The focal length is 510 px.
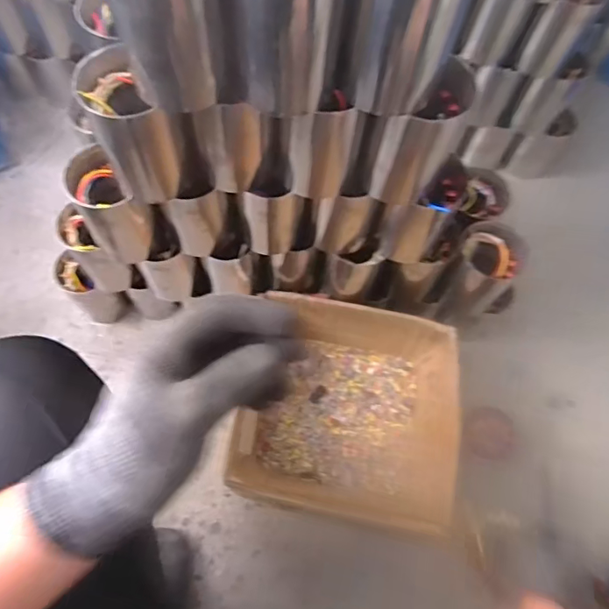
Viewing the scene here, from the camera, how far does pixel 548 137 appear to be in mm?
966

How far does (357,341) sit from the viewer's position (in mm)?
854

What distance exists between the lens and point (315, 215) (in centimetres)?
63.3

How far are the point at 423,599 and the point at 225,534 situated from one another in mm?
293

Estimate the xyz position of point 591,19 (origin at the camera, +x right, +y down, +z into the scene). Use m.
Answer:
(0.420, -0.419, 0.744)

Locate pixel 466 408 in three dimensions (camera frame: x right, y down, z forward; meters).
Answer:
(0.334, 0.214, 1.067)

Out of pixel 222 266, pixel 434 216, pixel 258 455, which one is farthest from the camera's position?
pixel 258 455

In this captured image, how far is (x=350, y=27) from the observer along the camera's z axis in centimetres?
38.8

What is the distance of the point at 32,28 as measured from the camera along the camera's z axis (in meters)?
0.893

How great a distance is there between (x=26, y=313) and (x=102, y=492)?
0.746m

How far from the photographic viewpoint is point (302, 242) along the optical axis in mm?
678

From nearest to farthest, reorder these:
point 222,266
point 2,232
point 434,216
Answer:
point 434,216 → point 222,266 → point 2,232

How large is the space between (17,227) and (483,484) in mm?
1037

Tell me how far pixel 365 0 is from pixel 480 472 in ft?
3.039

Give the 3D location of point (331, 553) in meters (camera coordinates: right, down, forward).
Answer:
(0.038, 0.357, 0.743)

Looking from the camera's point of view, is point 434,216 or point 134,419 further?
point 434,216

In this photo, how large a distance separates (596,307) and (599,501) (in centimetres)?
35.2

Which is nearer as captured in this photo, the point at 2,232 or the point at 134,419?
the point at 134,419

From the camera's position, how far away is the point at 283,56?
15.86 inches

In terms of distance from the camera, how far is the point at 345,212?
24.49 inches

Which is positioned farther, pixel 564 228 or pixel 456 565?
pixel 564 228

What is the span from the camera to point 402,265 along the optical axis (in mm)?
725

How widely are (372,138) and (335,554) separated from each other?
0.577 metres
